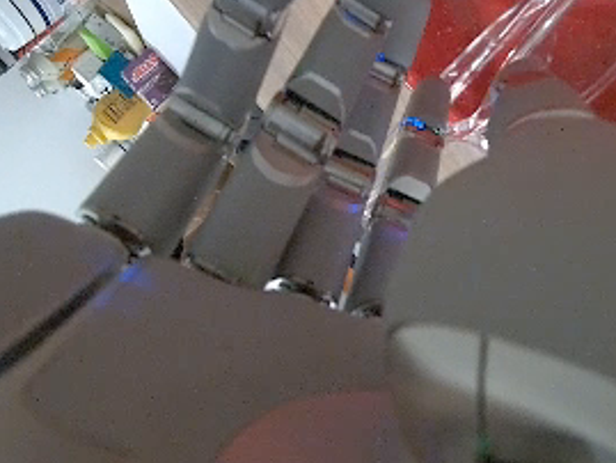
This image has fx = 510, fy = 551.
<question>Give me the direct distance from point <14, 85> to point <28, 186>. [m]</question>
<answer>0.347 m</answer>
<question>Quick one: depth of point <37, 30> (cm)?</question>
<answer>69.3 cm</answer>
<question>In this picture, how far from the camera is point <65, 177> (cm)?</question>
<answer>211.4 cm</answer>
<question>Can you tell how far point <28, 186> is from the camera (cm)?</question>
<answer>206.6 cm</answer>
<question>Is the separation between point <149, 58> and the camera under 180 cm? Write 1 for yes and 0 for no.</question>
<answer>1</answer>
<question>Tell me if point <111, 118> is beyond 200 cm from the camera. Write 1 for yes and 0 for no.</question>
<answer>0</answer>
